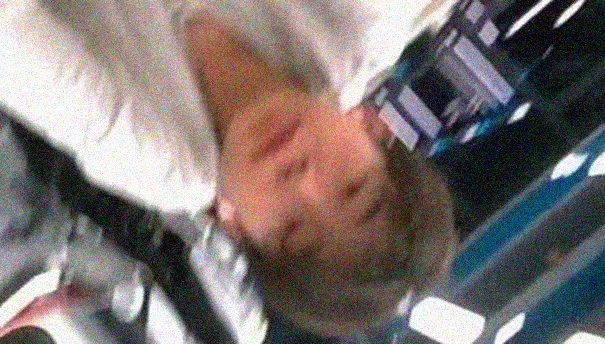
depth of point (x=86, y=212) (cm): 205
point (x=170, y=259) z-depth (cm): 214
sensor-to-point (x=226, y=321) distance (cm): 211
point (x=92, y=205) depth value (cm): 208
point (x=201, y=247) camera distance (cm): 222
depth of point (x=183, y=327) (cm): 201
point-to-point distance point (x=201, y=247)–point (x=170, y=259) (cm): 12
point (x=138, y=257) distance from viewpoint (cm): 205
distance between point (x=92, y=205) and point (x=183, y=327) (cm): 43
